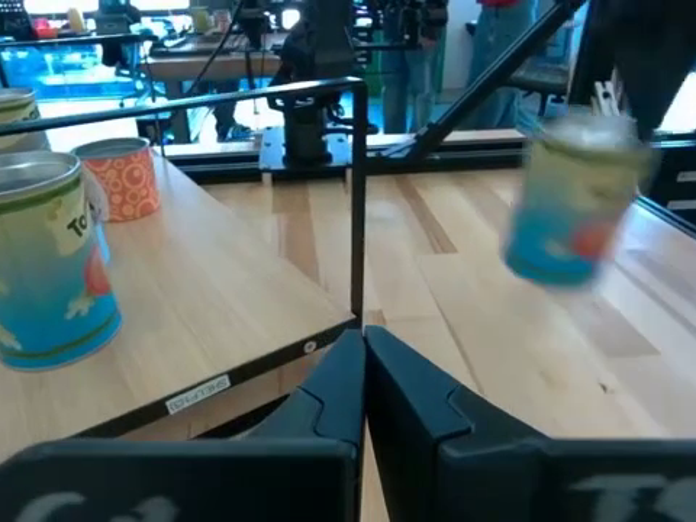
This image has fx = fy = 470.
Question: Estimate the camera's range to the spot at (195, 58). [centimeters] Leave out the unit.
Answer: 167.9

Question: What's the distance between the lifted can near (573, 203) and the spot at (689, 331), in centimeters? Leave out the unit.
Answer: 15.9

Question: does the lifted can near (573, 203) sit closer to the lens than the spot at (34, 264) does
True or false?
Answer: False.

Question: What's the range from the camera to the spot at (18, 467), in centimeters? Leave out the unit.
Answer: 3.4

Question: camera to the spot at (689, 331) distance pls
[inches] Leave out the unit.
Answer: 13.6

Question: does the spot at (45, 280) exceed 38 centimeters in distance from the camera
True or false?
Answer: False.

